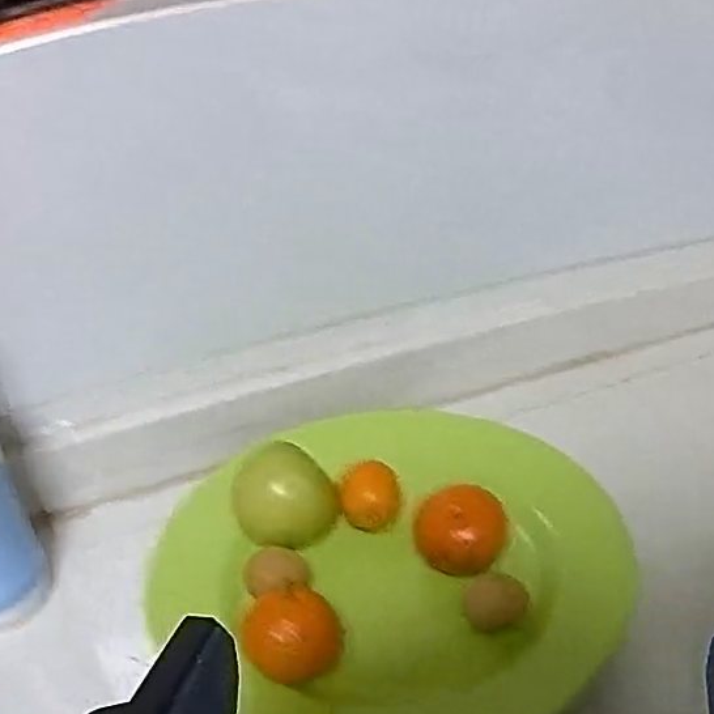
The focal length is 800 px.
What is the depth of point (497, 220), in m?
0.457
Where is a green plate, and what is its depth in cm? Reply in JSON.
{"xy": [419, 692], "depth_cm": 31.1}
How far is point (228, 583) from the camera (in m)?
0.351
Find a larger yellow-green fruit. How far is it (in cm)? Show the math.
Location: (281, 498)
Opposite edges: (249, 455), (315, 542)
Span in the image = sqrt((315 - 249)^2 + (542 - 455)^2) = 109 px
Physical span: about 5.0 cm
Depth = focal length * physical span / span in the image = 800 * 5.0 / 109 = 36.7 cm
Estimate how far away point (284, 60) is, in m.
0.352
